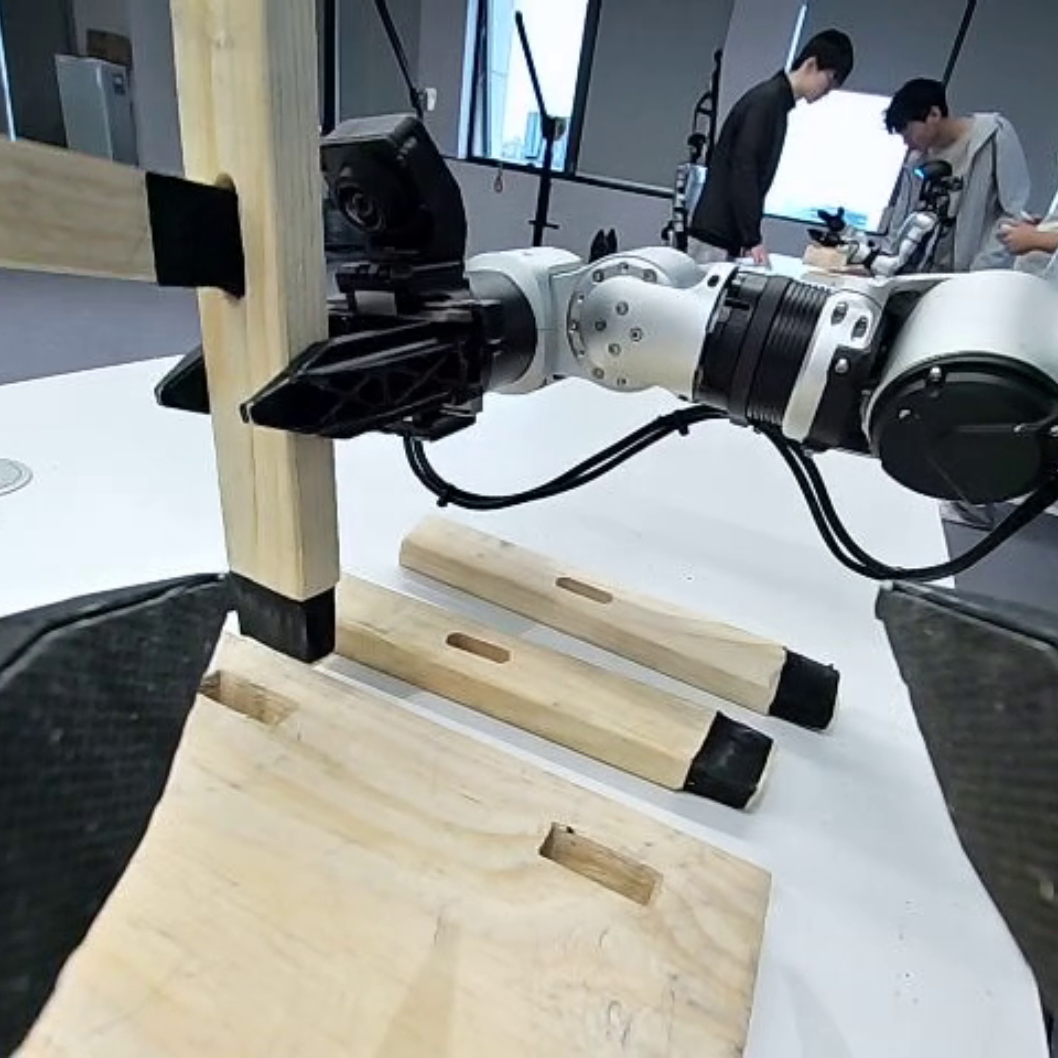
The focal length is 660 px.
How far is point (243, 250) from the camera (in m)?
0.208
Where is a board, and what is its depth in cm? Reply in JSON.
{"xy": [397, 907], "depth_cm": 18.2}
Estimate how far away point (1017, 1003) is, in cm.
21.5
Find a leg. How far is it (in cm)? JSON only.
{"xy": [261, 331], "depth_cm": 21.7}
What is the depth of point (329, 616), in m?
0.273
